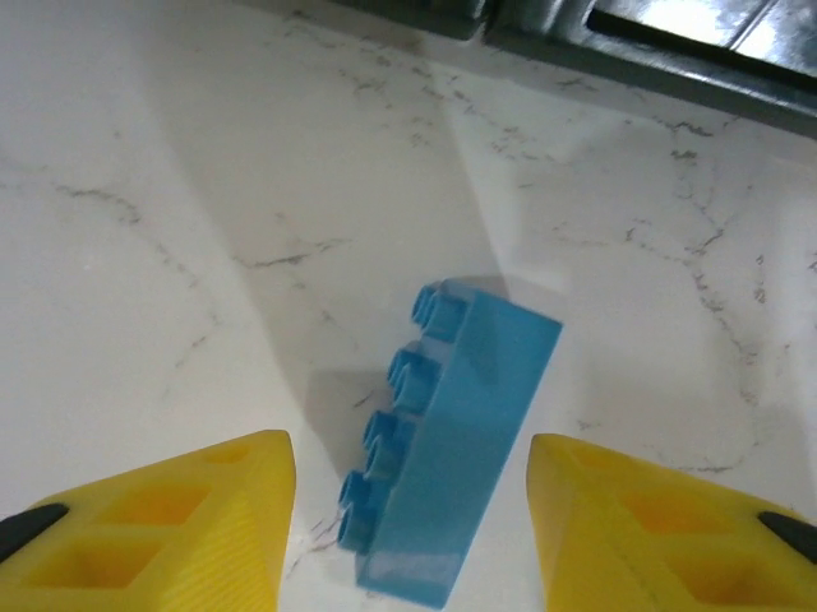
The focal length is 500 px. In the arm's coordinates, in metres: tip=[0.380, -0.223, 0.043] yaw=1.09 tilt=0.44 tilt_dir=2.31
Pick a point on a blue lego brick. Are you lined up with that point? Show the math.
Blue lego brick: pixel (464, 383)
Spot straight below the gripper: (407, 448)
Gap right in the picture: about 0.011 m
Gap up in the picture: about 0.014 m
Picture right, in the arm's axes = (cos(yaw), sin(yaw)) = (cos(1.09), sin(1.09)) = (0.462, 0.887)
Picture up, in the arm's axes = (-sin(yaw), cos(yaw)) = (-0.887, 0.462)
Move = gap right * picture right + gap up * picture up = 0.011 * (0.462, 0.887) + 0.014 * (-0.887, 0.462) = (-0.007, 0.016) m
New position = tip + move = (0.380, -0.223) + (-0.007, 0.016) = (0.373, -0.207) m
Distance to move = sqrt((-0.007)^2 + 0.016^2) = 0.017 m
Lined up (within 0.02 m)? 0.017 < 0.02, so yes
